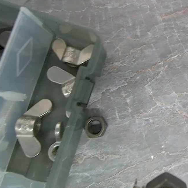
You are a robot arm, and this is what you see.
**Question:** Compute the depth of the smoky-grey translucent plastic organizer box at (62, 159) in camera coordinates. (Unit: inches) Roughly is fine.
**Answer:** 7

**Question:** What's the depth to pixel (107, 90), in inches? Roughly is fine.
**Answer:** 9

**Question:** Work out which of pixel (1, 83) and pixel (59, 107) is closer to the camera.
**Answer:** pixel (1, 83)

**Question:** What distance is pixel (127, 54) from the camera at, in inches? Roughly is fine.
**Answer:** 9

